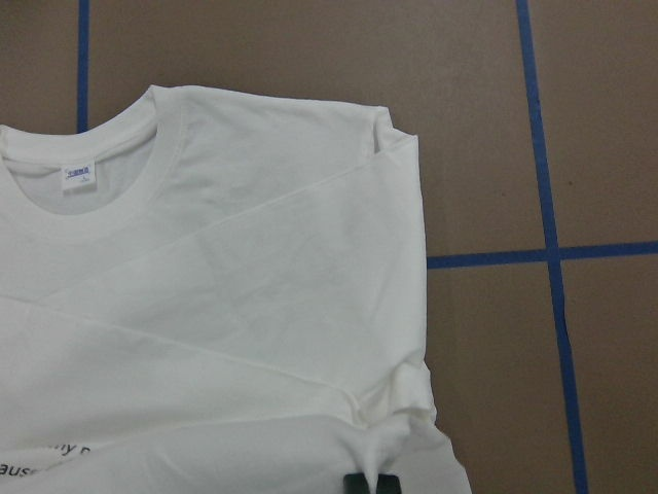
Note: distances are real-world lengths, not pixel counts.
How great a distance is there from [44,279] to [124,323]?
0.274 ft

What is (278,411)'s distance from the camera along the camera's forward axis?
379mm

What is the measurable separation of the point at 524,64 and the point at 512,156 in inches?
3.30

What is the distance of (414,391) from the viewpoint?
1.090 feet

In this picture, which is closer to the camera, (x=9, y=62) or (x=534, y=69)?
(x=534, y=69)

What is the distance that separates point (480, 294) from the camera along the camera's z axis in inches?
15.10

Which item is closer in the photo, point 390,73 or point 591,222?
point 591,222

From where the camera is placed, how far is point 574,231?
0.386 m

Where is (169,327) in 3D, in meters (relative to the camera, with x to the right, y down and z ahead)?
(-0.133, 0.068, 0.392)

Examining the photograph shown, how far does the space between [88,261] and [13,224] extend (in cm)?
7.9

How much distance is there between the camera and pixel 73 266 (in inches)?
16.04

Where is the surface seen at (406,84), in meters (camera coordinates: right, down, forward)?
(0.066, -0.140, 0.414)

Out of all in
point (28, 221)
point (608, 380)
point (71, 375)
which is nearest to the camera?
point (608, 380)

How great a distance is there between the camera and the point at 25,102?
1.430 ft

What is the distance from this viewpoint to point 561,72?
405mm

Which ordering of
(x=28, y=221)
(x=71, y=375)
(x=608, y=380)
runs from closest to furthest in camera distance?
(x=608, y=380)
(x=71, y=375)
(x=28, y=221)

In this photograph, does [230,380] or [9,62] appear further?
[9,62]

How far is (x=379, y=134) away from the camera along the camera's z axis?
0.406 m

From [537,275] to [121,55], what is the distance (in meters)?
0.413

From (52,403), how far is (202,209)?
200mm

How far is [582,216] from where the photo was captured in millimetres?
387

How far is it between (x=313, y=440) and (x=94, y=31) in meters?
0.420

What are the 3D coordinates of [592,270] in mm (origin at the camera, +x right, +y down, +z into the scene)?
(210, 20, 380)
